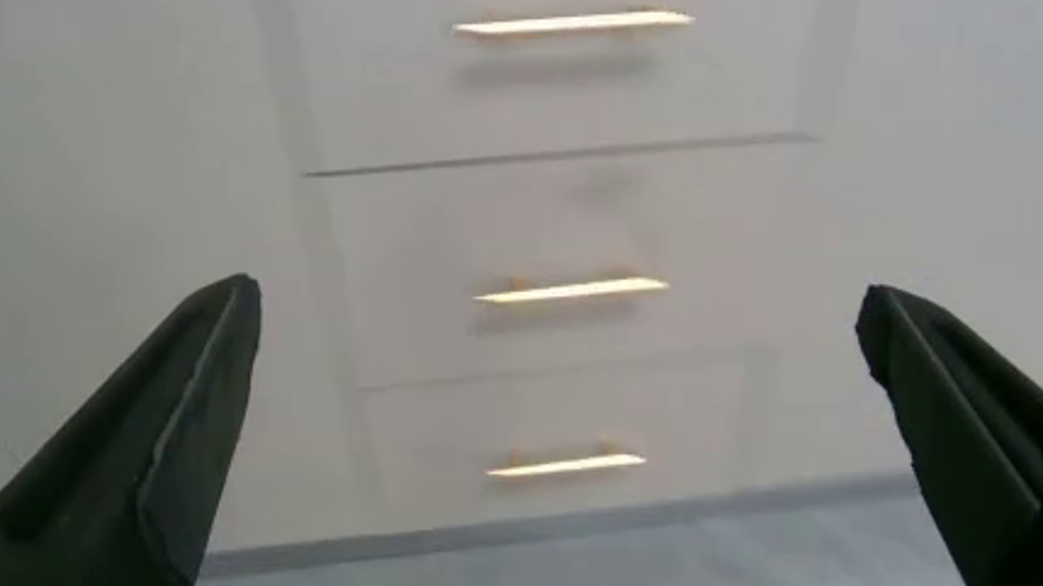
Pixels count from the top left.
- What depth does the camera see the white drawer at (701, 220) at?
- 66.1cm.
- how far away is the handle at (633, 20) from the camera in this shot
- 53.3cm.
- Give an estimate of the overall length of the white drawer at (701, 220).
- 41.5cm.
